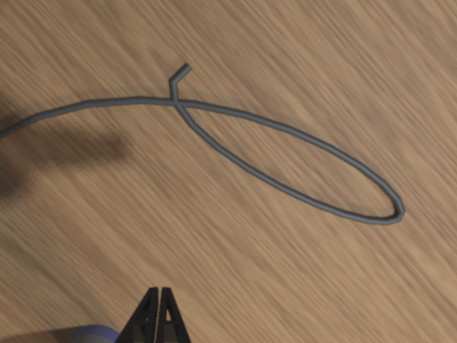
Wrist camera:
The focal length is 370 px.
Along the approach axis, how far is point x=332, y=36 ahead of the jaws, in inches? 7.1
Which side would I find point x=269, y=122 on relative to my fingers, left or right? right
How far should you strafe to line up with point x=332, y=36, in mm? 112 right
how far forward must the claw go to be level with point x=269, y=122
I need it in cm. 17.7
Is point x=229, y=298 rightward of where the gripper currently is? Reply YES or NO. YES
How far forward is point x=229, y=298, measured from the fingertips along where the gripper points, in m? 0.176
